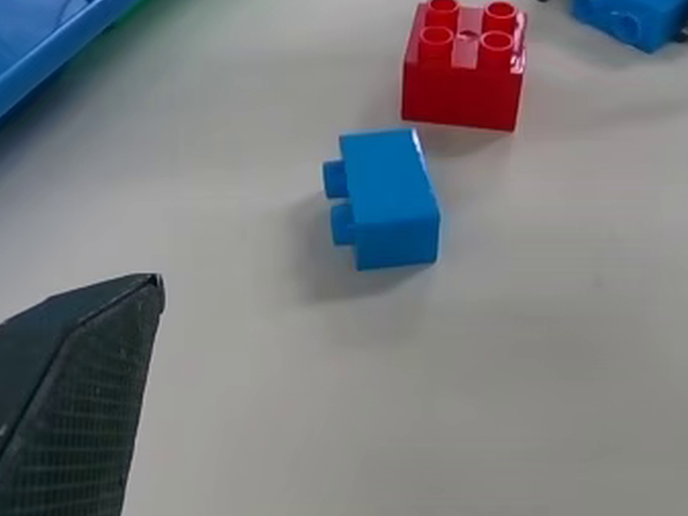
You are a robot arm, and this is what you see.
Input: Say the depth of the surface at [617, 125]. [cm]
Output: The surface at [617, 125] has a depth from the camera of 22.8 cm.
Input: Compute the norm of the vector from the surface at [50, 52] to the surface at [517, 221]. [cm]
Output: The distance separating the surface at [50, 52] and the surface at [517, 221] is roughly 12.5 cm.
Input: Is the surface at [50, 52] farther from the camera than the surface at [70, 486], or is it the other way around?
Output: Comparing the surface at [70, 486] and the surface at [50, 52], the more distant object is the surface at [50, 52].
